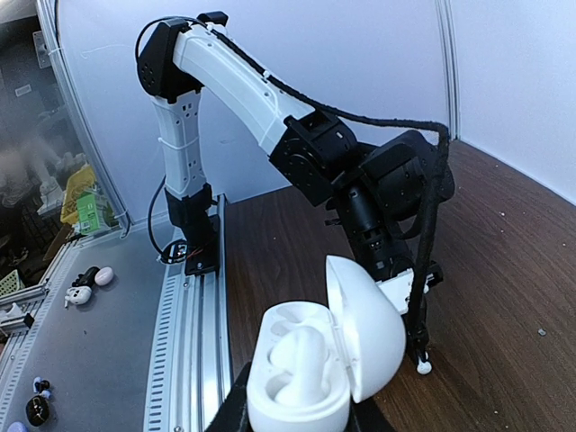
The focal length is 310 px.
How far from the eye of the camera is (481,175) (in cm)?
61.3

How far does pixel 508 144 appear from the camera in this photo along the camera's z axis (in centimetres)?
63.3

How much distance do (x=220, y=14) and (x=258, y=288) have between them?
40.7 cm

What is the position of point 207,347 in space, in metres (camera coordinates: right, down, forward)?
(-0.121, 0.191, 0.397)

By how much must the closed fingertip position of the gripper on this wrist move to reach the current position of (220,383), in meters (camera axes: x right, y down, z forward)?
(-0.094, 0.162, 0.250)

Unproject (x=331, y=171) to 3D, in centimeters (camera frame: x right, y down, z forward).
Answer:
(3.6, -3.9, 27.8)

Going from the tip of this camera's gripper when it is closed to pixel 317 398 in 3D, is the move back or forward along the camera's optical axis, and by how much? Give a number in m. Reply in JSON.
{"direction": "back", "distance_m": 0.039}

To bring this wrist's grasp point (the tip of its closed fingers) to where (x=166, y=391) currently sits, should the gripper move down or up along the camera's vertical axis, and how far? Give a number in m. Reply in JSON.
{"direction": "down", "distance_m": 0.184}

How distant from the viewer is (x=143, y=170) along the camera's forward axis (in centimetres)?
73.0

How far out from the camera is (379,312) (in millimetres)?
74

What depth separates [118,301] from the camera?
52.1 centimetres

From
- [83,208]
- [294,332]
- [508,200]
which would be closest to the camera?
[294,332]

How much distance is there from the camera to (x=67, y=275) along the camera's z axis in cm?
63.9

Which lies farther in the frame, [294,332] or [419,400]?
[419,400]

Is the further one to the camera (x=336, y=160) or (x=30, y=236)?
(x=30, y=236)

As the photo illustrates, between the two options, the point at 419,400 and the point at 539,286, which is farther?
the point at 539,286

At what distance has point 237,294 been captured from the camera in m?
0.48

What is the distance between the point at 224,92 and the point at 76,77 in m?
0.57

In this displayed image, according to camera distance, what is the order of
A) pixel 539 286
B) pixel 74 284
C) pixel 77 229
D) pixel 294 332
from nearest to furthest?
pixel 294 332, pixel 539 286, pixel 74 284, pixel 77 229

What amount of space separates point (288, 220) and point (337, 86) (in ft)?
1.21

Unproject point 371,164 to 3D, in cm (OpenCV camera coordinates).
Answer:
(7.0, -4.4, 26.4)

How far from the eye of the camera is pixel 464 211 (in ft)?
1.73

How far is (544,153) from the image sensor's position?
1.699 ft

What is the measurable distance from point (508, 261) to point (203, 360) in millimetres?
480

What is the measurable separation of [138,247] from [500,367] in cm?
74.9

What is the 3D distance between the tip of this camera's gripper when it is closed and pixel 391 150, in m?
0.21

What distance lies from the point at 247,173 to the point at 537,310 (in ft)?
2.32
